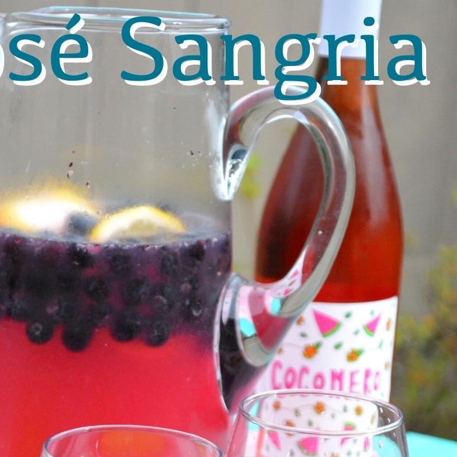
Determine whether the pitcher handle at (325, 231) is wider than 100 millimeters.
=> No
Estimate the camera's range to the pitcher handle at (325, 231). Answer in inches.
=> That's 30.0 inches.
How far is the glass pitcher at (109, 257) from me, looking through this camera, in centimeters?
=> I'd estimate 72.0 centimeters.
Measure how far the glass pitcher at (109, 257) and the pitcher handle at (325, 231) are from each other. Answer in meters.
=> Approximately 0.113 meters.
